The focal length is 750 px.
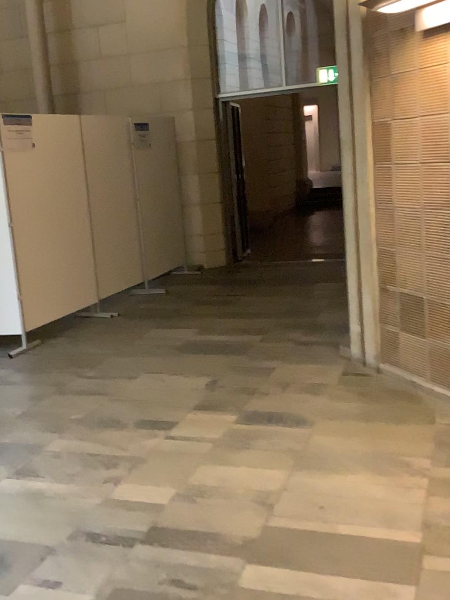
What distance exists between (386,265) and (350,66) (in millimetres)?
1248

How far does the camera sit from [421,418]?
414cm

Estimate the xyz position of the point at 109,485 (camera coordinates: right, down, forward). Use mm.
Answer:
(-531, 853, 3483)

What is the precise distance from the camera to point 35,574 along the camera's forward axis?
2.78 metres

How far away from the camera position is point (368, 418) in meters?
4.15

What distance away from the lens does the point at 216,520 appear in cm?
310

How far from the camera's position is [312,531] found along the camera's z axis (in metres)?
2.99

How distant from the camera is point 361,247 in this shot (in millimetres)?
4833

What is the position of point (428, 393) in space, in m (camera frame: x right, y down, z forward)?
(1.18, 0.54, 4.47)

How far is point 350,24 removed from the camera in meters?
4.55

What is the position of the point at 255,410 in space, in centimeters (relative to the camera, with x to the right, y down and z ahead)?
(17, 63, 433)

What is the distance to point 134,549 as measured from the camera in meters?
2.91

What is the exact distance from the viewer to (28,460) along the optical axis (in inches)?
151
